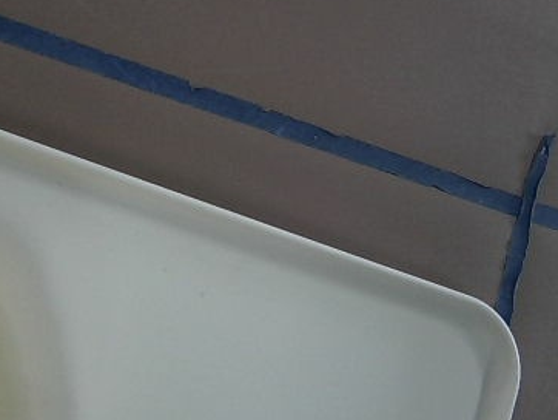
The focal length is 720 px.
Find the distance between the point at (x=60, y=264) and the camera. 282 mm
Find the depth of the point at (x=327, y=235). 312 mm
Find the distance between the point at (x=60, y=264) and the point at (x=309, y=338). 106 mm
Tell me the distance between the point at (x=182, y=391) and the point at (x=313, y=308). 64 mm
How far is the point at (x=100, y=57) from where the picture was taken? 294 mm
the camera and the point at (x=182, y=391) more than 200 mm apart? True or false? true
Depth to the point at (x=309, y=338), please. 305 mm
